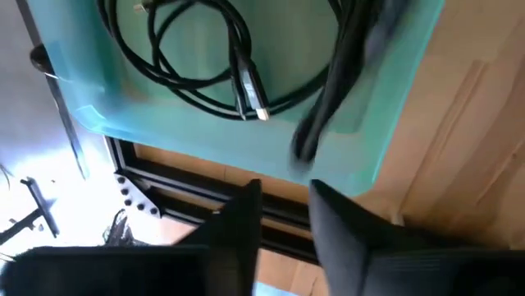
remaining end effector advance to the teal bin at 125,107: 166 millimetres
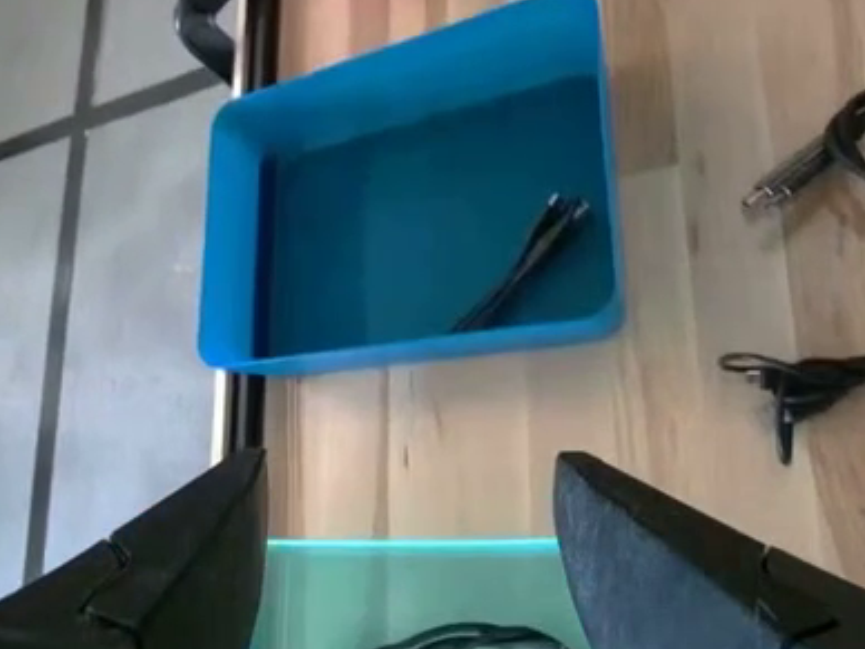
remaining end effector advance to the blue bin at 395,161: 416 millimetres
